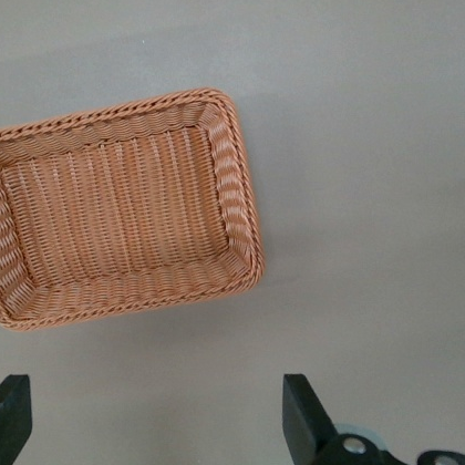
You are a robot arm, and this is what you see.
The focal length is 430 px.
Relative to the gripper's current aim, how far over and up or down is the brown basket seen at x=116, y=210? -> Left 80mm, up 41mm
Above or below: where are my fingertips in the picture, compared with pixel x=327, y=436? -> Above
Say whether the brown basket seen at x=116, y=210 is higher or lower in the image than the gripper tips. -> Higher
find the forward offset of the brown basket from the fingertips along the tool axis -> 407mm
